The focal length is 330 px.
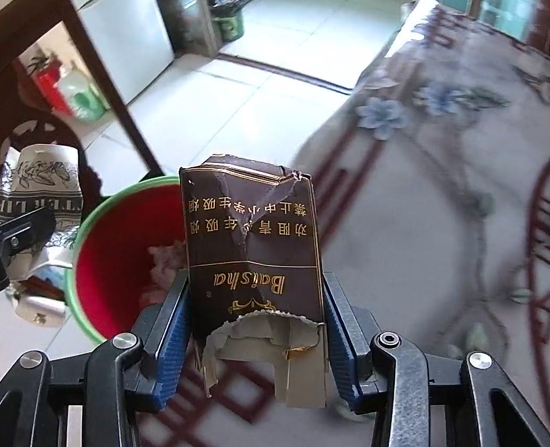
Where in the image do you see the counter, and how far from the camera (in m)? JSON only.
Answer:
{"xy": [445, 215], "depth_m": 0.272}

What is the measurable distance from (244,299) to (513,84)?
1.627 ft

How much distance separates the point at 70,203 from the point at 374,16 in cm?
222.0

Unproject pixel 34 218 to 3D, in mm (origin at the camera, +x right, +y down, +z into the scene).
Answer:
(-138, 0, 151)

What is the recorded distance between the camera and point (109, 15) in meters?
1.098

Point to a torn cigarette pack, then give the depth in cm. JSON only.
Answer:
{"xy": [255, 257], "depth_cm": 10.3}

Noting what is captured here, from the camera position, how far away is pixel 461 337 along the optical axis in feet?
0.725

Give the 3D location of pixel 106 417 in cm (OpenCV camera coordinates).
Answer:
(-3.3, 4.1, 5.1)

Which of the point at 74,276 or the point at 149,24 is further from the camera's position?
the point at 149,24

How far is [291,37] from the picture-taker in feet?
5.464

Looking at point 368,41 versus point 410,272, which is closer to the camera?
point 410,272

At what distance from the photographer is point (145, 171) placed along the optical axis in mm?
1278

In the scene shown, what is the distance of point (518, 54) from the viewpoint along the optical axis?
1.278ft

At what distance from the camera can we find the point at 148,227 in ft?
1.518

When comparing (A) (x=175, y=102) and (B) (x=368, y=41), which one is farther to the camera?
(B) (x=368, y=41)

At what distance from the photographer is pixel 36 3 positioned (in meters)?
0.293

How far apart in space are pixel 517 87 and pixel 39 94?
7.071ft

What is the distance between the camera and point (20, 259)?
0.146m

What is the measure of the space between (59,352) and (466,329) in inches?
47.95
